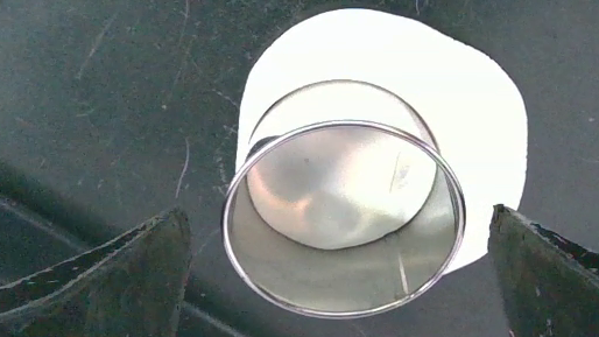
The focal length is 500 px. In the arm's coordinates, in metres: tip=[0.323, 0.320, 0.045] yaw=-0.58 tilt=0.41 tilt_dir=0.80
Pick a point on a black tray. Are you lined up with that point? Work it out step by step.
Black tray: at (67, 9)
Spot straight below the gripper: (333, 177)
Gap right in the picture ≈ -0.078 m
Gap up in the picture ≈ 0.054 m
Picture right, in the arm's axes = (cos(yaw), sin(yaw)) = (cos(-0.58), sin(-0.58)) = (0.836, -0.548)
Picture up, in the arm's axes = (-sin(yaw), cos(yaw)) = (0.548, 0.836)
Move = gap right * picture right + gap up * picture up = -0.078 * (0.836, -0.548) + 0.054 * (0.548, 0.836) = (-0.036, 0.088) m
New position = tip + move = (0.323, 0.320) + (-0.036, 0.088) = (0.287, 0.408) m
Distance to move = sqrt((-0.036)^2 + 0.088^2) = 0.095 m
Lined up (within 0.02 m)? 0.095 >= 0.02, so no
